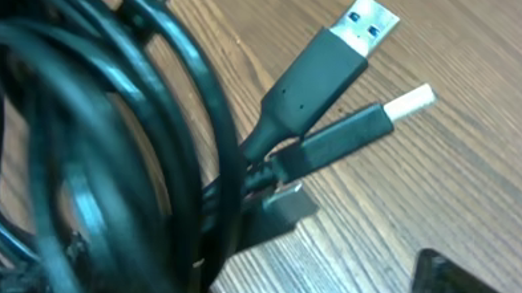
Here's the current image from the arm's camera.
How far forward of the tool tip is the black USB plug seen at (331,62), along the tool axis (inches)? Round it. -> Approx. 1 inch
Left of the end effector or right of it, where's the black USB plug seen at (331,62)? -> Right
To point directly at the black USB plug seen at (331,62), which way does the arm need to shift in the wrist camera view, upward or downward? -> Up
